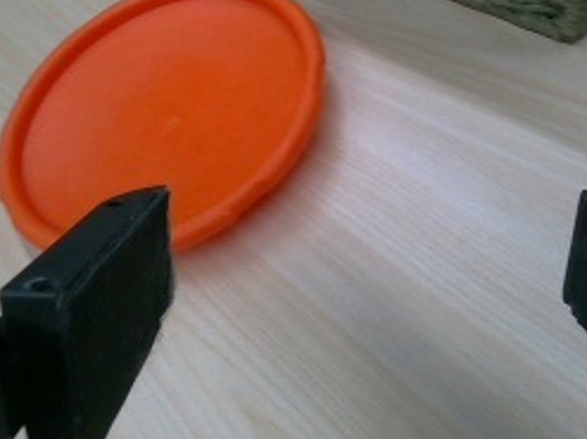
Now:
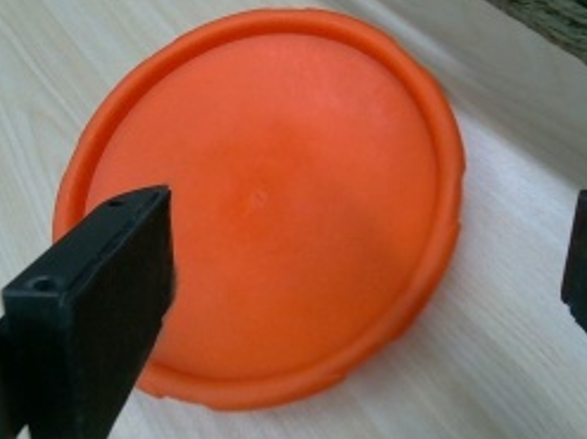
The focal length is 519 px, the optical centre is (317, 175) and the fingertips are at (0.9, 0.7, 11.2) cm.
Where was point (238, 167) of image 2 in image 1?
[154, 103]
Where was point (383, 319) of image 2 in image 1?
[265, 163]
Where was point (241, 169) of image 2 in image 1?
[156, 105]
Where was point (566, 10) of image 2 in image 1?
out of view
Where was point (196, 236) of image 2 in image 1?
[121, 158]
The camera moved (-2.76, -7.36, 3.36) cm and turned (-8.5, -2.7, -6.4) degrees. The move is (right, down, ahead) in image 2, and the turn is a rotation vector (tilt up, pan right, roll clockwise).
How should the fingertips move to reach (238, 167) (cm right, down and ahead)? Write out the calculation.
Match in image 1: (154, 103)
Lens distortion: small
Corrected for the turn = (154, 103) rotated by (8.5, 2.7, 6.4) degrees = (189, 7)
Parallax in y = 7 - 167 = -160 px
Pixels from centre = 7 - 175 = -168 px
Depth = (focal length * move down - pixels from centre * move ahead) / parallax = (519 * (-7.36) - (-168) * 3.36) / (-160) = (-3819.84 - (-564.48)) / (-160) = -3255.36 / (-160) = 20.3 cm
Right of the camera = (x - centre x) * depth / focal length = (238 - 317) * 20.3 / 519 = -3.1 cm
Down from the camera = (y - centre y) * depth / focal length = (167 - 175) * 20.3 / 519 = -0.3 cm
From the fingertips = (right, down, depth) - fingertips = (-3.1, -0.3, 20.3) - (0.9, 0.7, 11.2) = (-4.0, -1.0, 9.1) cm
Would the fingertips close on that exact spot? no
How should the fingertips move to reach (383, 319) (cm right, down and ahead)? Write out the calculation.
Match in image 1: (265, 163)
Lens distortion: small
Corrected for the turn = (265, 163) rotated by (8.5, 2.7, 6.4) degrees = (295, 81)
Parallax in y = 81 - 319 = -238 px
Pixels from centre = 81 - 175 = -94 px
Depth = (focal length * move down - pixels from centre * move ahead) / parallax = (519 * (-7.36) - (-94) * 3.36) / (-238) = (-3819.84 - (-315.84)) / (-238) = -3504 / (-238) = 14.7 cm
Right of the camera = (x - centre x) * depth / focal length = (383 - 317) * 14.7 / 519 = 1.9 cm
Down from the camera = (y - centre y) * depth / focal length = (319 - 175) * 14.7 / 519 = 4.1 cm
From the fingertips = (right, down, depth) - fingertips = (1.9, 4.1, 14.7) - (0.9, 0.7, 11.2) = (1.0, 3.4, 3.5) cm
Would the fingertips close on that exact spot? no
